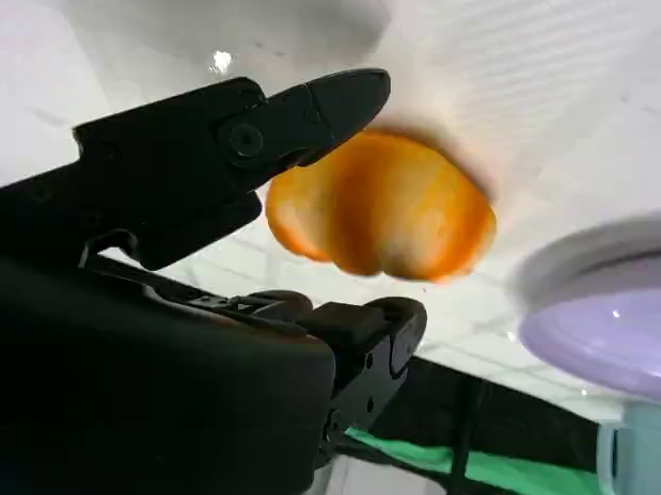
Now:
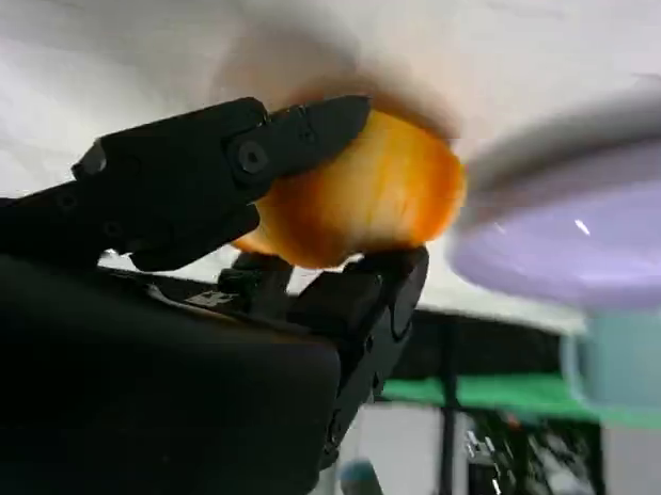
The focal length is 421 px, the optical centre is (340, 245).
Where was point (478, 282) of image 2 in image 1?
[539, 354]
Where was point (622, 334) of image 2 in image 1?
out of view
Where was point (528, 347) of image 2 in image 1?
[545, 432]
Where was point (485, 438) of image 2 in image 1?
out of view
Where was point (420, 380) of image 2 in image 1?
[430, 447]
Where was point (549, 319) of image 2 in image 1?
[582, 406]
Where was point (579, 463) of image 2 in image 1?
out of view
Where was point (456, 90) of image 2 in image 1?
[585, 177]
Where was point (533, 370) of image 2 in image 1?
[547, 458]
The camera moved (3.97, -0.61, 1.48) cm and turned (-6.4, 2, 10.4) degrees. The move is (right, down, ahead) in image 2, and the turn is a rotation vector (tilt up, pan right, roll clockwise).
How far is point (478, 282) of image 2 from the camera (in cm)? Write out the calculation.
Match in image 1: (539, 354)
Lens distortion: small
Corrected for the turn = (539, 354) rotated by (6.4, -2, -10.4) degrees = (530, 269)
Disparity in x = 530 - 478 = 52 px
Pixels from centre = 530 - 340 = 190 px
Depth = (focal length * move right - pixels from centre * move ahead) / disparity = (421 * 3.97 - 190 * 1.48) / 52 = (1671.37 - 281.2) / 52 = 1390.17 / 52 = 26.7 cm
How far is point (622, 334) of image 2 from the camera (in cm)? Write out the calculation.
Match in image 1: out of view, so can't triangulate
Depth by eye ~ 38.2 cm
